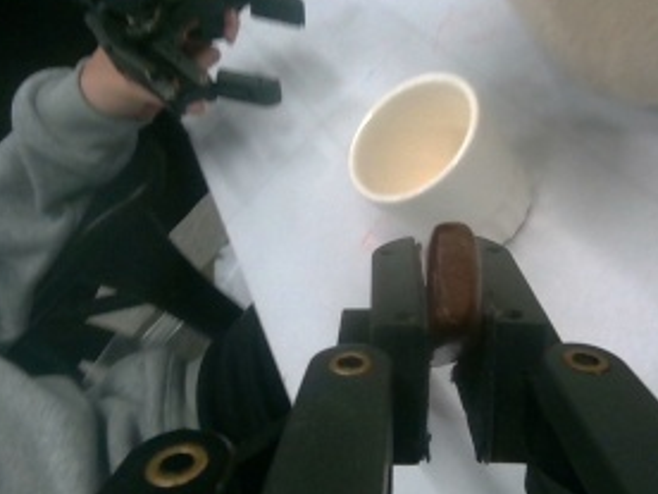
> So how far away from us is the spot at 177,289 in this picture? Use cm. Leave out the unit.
56.2
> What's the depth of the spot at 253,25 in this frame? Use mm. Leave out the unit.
526
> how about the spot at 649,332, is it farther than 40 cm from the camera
no
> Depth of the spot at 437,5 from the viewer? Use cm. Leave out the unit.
35.7
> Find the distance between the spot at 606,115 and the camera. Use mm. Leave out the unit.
235
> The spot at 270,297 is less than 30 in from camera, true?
yes
